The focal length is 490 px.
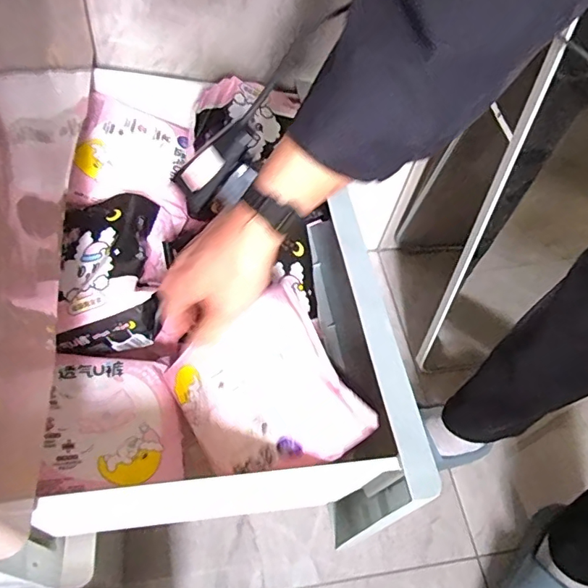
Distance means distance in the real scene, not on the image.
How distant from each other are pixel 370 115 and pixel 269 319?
189mm

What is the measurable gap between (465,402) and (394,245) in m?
0.427

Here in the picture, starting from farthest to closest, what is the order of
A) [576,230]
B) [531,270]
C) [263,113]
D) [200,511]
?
[576,230] → [531,270] → [263,113] → [200,511]

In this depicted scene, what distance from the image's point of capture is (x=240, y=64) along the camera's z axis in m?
0.660

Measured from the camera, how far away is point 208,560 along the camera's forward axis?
26.74 inches

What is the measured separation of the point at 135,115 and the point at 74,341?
0.980 ft

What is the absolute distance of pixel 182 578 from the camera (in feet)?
2.178

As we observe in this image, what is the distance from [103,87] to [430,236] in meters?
0.701

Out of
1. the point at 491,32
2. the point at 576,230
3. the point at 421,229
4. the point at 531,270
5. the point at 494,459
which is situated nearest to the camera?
the point at 491,32

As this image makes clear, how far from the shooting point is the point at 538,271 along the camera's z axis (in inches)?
46.87

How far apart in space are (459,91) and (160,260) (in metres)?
0.371

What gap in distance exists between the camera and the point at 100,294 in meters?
0.488

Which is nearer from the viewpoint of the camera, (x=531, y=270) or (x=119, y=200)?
(x=119, y=200)

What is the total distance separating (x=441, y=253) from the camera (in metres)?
1.019

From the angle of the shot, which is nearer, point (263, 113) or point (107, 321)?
point (107, 321)

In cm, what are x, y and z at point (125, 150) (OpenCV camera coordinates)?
(-20.1, -17.1, 58.3)

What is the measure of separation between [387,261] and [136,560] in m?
0.701

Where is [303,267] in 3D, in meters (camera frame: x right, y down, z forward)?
(0.011, -0.031, 0.582)

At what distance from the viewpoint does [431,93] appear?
0.320 m

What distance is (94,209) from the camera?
531mm

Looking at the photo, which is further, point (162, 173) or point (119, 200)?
point (162, 173)

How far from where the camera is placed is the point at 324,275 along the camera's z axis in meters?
0.596

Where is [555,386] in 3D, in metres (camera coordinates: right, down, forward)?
(0.324, 0.114, 0.605)
